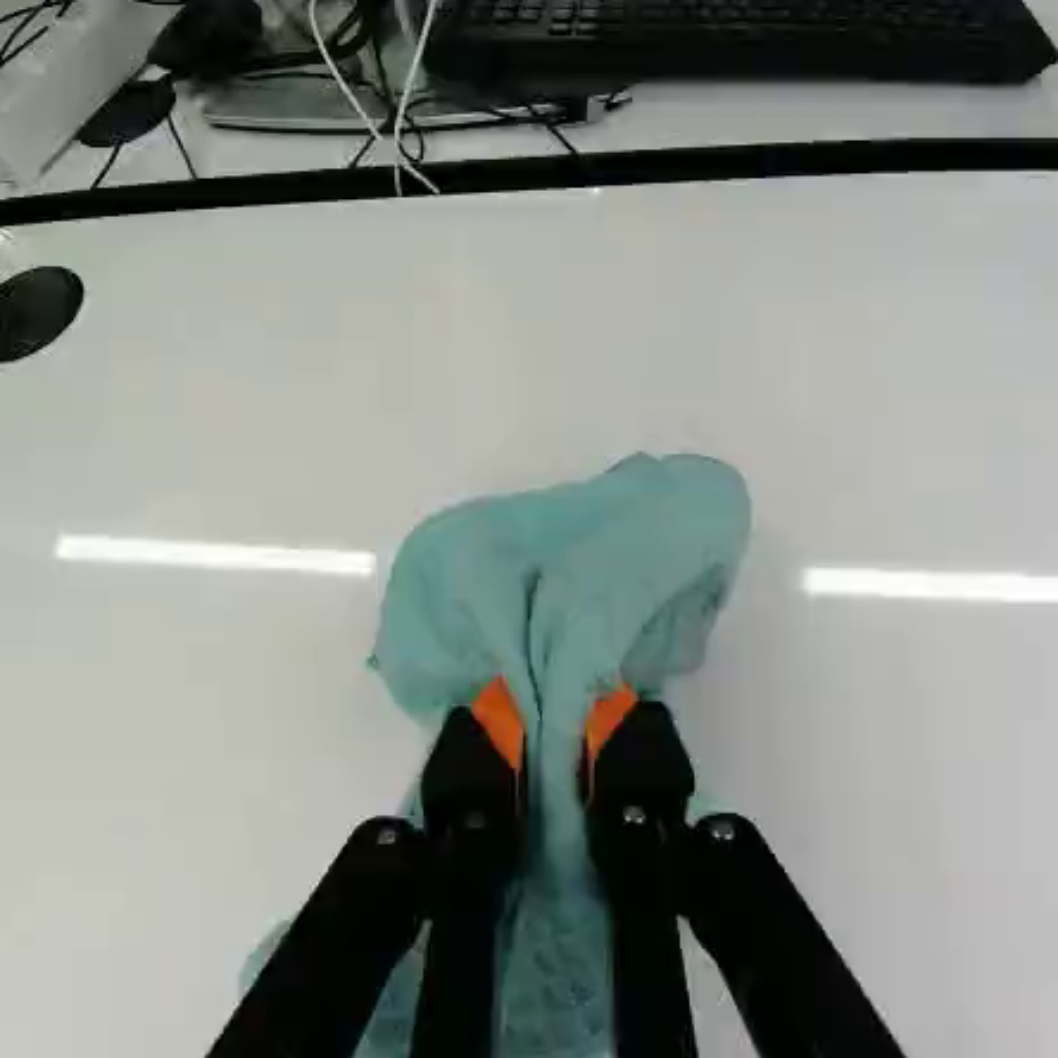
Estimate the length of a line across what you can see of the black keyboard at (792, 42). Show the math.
Physical span ~ 43.4 cm
Endpoints: (431, 42), (1049, 42)
Apparent span = 1049 - 431 = 618 px
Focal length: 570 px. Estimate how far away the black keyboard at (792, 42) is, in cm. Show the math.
Depth = focal length * physical span / apparent span = 570 * 43.4 / 618 = 40.0 cm
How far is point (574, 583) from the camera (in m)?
0.147
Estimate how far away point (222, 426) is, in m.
0.347
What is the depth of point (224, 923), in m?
0.245
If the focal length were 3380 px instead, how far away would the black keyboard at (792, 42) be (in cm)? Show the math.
Depth = focal length * physical span / apparent span = 3380 * 43.4 / 618 = 237.4 cm
